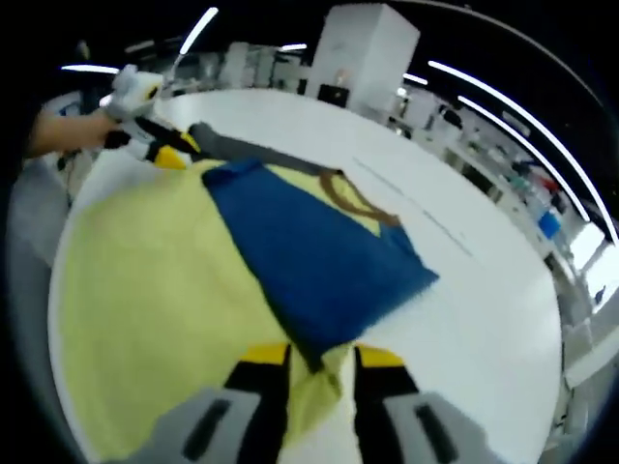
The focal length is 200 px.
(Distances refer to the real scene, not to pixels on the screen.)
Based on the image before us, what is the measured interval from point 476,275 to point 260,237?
304mm

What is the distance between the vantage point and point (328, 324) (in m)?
0.143

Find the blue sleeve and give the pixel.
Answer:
(309, 266)

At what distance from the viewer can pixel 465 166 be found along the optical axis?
2.059 meters

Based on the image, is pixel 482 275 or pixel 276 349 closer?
pixel 276 349

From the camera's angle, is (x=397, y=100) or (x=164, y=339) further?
(x=397, y=100)

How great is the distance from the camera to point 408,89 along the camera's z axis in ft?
11.502

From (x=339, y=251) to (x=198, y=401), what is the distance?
0.547 ft

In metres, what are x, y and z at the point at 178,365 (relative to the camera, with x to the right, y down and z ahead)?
(-0.093, 0.079, 0.096)

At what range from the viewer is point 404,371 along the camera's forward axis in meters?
0.075

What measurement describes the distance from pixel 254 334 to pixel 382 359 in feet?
0.269

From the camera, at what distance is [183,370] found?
95 mm

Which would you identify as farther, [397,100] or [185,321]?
[397,100]

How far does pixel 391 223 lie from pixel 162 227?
10.71 inches

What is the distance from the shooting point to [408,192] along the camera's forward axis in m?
0.351

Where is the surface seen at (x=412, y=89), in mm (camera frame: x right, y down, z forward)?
(2357, -3954, 3468)

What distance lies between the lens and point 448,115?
9.215 ft

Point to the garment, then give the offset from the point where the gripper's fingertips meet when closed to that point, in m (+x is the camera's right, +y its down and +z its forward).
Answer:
(145, 290), offset (-0.154, -0.021, -0.005)

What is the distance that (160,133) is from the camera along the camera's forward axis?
208 mm
